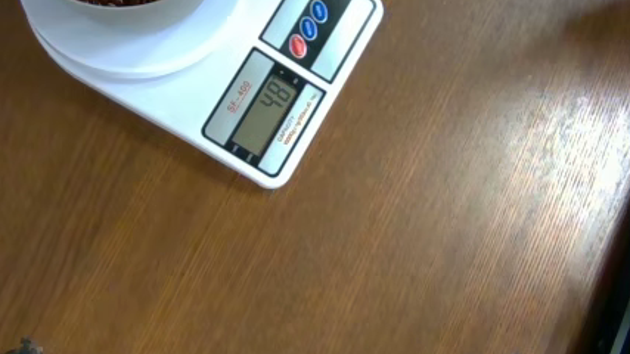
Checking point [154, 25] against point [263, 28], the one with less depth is point [154, 25].
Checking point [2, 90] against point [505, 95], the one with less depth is point [2, 90].
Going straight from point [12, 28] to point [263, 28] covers 0.173m.
